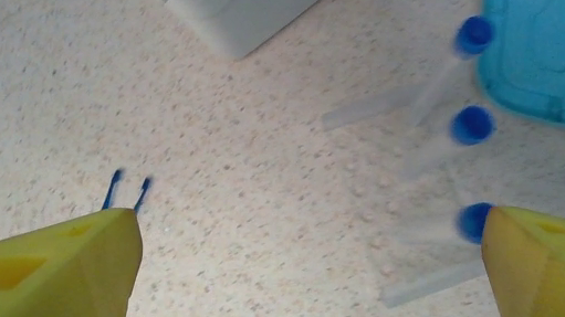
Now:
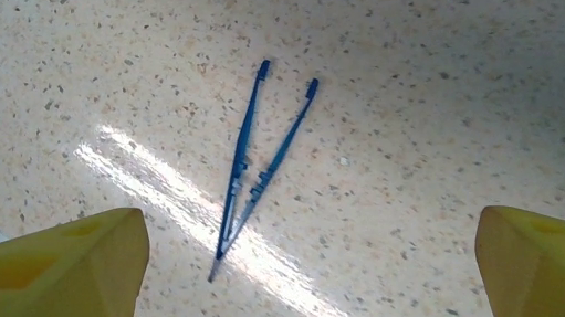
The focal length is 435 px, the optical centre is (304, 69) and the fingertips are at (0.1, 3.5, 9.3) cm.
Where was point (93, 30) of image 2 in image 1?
[12, 163]
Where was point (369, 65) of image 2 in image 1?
[182, 166]
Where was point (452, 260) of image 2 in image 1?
[238, 288]
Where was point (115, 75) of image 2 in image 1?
[23, 191]
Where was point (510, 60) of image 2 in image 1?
[265, 153]
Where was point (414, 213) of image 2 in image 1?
[211, 259]
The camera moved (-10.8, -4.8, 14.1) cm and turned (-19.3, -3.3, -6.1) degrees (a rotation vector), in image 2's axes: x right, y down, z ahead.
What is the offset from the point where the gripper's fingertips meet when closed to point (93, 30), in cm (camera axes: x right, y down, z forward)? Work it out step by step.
In image 1: (12, 163)
Lens distortion: too large to triangulate
Depth by eye ~ 21.8 cm
Right of the camera = (x - centre x) * depth / focal length = (93 - 304) * 21.8 / 435 = -10.6 cm
Down from the camera = (y - centre y) * depth / focal length = (30 - 69) * 21.8 / 435 = -2.0 cm
From the fingertips = (right, down, depth) - fingertips = (-10.6, -2.0, 21.8) - (0.1, 3.5, 9.3) = (-10.7, -5.5, 12.5) cm
Is that point where the fingertips would close? no
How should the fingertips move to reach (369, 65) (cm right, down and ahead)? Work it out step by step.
In image 1: (182, 166)
Lens distortion: small
With the camera's turn undone = (182, 166) rotated by (19.3, 3.3, 6.1) degrees = (209, 6)
Disparity in x = 209 - 369 = -160 px
Pixels from centre = 209 - 304 = -95 px
Depth = (focal length * move right - pixels from centre * move ahead) / disparity = (435 * (-10.8) - (-95) * 14.1) / (-160) = (-4698 - (-1339.5)) / (-160) = -3358.5 / (-160) = 21.0 cm
Right of the camera = (x - centre x) * depth / focal length = (369 - 304) * 21.0 / 435 = 3.1 cm
Down from the camera = (y - centre y) * depth / focal length = (65 - 69) * 21.0 / 435 = -0.2 cm
From the fingertips = (right, down, depth) - fingertips = (3.1, -0.2, 21.0) - (0.1, 3.5, 9.3) = (3.0, -3.7, 11.7) cm
Is that point where the fingertips would close? no
